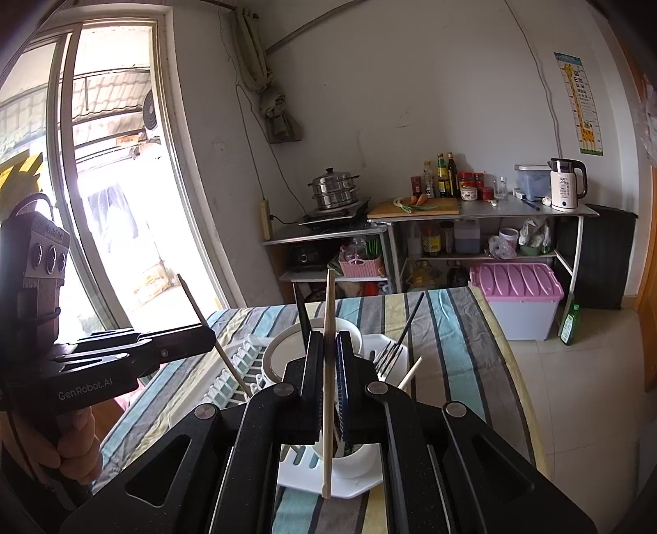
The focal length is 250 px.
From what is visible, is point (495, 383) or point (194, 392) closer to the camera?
point (495, 383)

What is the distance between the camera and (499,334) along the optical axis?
36.5 centimetres

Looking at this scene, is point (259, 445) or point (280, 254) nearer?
point (259, 445)

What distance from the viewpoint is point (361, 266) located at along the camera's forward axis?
4.204 ft

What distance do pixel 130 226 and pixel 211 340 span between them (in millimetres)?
2795

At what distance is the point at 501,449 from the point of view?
44 millimetres

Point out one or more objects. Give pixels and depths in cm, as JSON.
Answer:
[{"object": "pink-lidded bin", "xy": [515, 299], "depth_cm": 96.6}, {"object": "white utensil cup", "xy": [352, 462], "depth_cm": 20.8}]

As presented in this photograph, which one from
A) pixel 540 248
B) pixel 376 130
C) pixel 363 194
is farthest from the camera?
pixel 363 194

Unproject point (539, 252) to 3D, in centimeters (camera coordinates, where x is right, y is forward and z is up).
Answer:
(122.1, 106.6, 13.4)

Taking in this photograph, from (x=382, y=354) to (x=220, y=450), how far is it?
0.376m

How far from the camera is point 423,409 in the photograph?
68mm

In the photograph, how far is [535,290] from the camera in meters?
0.935

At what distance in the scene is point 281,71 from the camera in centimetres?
130.9

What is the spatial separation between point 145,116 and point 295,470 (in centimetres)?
269.9

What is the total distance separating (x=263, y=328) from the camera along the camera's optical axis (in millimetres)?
582

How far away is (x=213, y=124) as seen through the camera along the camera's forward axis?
1076mm

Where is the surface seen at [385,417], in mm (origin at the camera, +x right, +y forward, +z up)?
(18, 68, -43)

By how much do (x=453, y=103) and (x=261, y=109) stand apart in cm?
119.0
